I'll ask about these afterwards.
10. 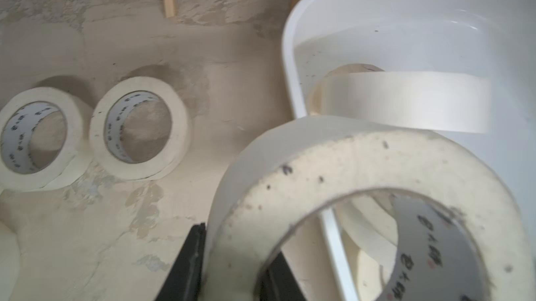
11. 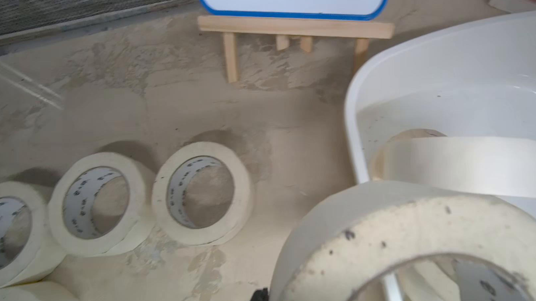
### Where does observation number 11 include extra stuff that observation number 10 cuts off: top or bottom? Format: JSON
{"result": "top"}

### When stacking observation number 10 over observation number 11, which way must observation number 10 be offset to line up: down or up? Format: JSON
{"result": "down"}

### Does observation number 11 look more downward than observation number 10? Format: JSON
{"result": "no"}

